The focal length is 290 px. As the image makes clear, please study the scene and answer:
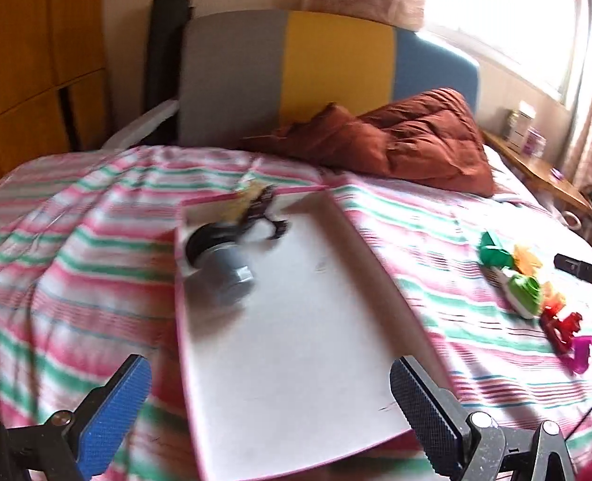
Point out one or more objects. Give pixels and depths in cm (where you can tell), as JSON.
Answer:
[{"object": "red toy", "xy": [563, 329]}, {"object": "light green toy", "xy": [525, 294]}, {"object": "bedside table", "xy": [546, 169]}, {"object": "brown quilt", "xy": [405, 141], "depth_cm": 52.4}, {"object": "white tray", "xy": [296, 367], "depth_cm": 21.4}, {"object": "grey pipe fitting", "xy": [226, 277], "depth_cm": 23.3}]

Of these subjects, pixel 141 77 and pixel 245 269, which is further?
pixel 141 77

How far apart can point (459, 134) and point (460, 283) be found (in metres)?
0.432

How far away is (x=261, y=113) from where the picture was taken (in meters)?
0.959

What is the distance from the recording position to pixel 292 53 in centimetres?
84.9

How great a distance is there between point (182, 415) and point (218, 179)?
0.344 meters

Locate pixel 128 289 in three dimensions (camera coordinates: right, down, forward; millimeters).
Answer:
(-171, 48, 258)

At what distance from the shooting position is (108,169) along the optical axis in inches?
17.32

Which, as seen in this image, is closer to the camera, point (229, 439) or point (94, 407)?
point (94, 407)

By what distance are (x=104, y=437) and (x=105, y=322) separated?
8.22 inches

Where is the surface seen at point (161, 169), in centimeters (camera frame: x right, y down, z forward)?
(-22.9, -12.7, 45.2)

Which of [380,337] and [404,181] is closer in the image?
[380,337]

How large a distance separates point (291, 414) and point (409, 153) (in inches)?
18.38

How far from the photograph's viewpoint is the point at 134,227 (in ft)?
1.099

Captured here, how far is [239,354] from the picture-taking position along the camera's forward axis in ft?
0.713

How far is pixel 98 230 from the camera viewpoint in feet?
1.062

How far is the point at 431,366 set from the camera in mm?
204

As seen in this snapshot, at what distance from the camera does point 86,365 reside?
18.5cm
